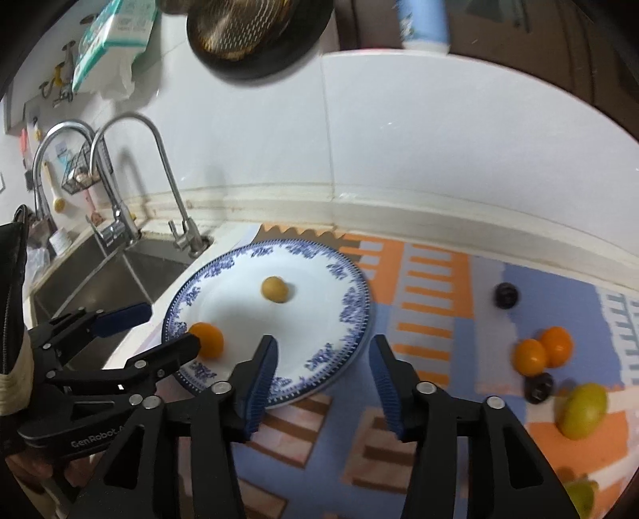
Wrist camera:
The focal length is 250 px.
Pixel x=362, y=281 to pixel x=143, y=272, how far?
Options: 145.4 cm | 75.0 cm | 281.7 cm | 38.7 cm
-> 38.7 cm
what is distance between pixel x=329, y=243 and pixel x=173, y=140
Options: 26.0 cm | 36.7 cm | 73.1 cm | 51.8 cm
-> 36.7 cm
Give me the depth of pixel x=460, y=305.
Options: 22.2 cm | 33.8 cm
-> 22.2 cm
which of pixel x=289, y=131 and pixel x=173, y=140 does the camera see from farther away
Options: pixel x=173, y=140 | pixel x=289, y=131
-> pixel x=173, y=140
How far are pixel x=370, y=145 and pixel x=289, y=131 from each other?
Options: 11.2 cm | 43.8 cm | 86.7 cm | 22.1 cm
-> 11.2 cm
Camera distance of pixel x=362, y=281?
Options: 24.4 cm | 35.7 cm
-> 24.4 cm
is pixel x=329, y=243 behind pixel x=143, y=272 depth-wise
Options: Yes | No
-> No
